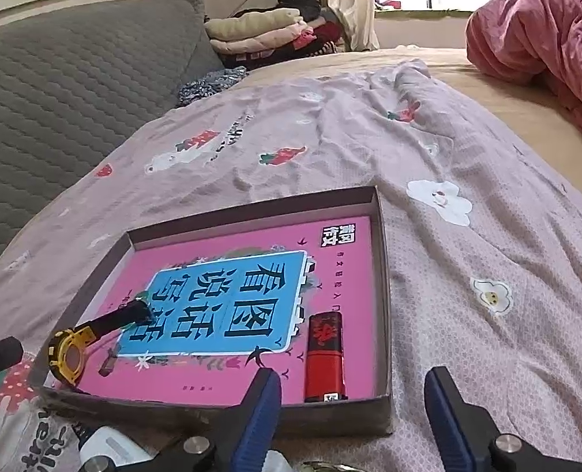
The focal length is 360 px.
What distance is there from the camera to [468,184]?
1.205ft

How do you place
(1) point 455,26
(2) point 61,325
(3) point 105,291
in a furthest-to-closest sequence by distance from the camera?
(1) point 455,26, (3) point 105,291, (2) point 61,325

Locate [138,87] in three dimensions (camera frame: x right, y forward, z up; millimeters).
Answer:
(-581, 1148, 555)

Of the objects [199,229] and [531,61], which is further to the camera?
[531,61]

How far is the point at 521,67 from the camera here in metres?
0.655

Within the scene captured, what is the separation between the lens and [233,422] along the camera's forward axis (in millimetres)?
86

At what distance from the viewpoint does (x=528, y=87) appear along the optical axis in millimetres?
705

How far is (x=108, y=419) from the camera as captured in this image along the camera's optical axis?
0.216 meters

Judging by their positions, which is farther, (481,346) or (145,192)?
(145,192)

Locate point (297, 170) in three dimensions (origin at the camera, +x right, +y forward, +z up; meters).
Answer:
(0.007, 0.482, 0.089)

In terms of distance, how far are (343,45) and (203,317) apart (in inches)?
95.94

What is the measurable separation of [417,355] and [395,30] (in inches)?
114.37

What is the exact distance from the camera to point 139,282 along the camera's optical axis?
35.8cm

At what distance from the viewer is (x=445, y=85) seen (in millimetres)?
767

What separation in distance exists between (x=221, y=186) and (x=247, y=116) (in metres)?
0.324

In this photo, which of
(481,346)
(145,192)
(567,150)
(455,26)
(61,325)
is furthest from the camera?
(455,26)

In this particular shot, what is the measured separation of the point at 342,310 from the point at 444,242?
0.106m

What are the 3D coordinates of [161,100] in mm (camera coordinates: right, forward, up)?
(-528, 1272, 542)

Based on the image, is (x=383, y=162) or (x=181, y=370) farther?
(x=383, y=162)

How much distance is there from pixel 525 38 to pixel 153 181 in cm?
80.6

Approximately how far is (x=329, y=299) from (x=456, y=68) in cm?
107.2

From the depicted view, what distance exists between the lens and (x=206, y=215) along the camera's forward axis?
381 mm

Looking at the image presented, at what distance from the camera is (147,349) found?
0.265 metres
